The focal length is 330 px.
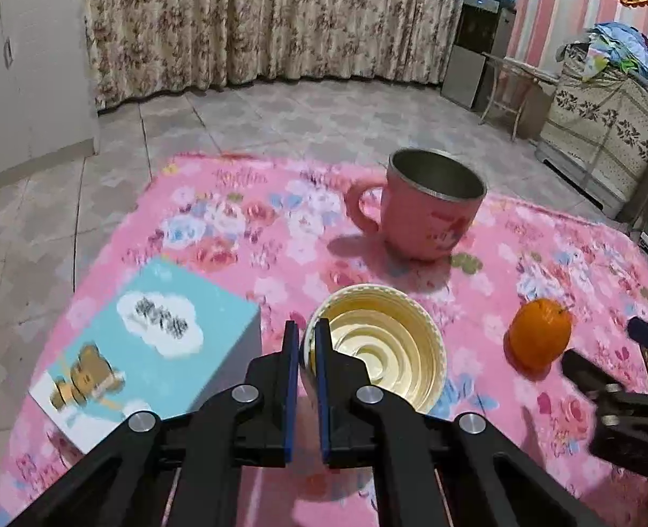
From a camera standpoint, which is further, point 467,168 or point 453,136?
point 453,136

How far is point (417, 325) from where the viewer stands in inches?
5.29

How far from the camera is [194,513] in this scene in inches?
1.52

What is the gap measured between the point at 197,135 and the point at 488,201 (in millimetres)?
1390

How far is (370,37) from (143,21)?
64.29 inches

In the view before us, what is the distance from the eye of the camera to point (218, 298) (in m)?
0.15

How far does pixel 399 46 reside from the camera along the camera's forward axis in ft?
7.20

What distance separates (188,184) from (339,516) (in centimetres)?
29.6

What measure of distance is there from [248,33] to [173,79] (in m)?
0.55

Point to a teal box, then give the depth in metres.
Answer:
(145, 348), 0.129 metres

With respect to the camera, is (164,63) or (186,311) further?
(164,63)

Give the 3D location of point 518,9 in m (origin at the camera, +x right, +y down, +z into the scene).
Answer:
(1.651, -2.046, 1.755)

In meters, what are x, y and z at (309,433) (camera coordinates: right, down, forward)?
(-0.007, 0.090, 0.158)

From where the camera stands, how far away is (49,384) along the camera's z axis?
102 millimetres

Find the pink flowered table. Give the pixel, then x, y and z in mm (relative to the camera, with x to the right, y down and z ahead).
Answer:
[253, 230], at (-57, -27, 262)

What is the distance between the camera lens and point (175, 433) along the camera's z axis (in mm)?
63

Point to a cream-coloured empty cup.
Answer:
(386,348)

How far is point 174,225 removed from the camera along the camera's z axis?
25.3 centimetres

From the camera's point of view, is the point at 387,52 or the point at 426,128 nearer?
the point at 426,128

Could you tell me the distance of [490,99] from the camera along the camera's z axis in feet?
6.98
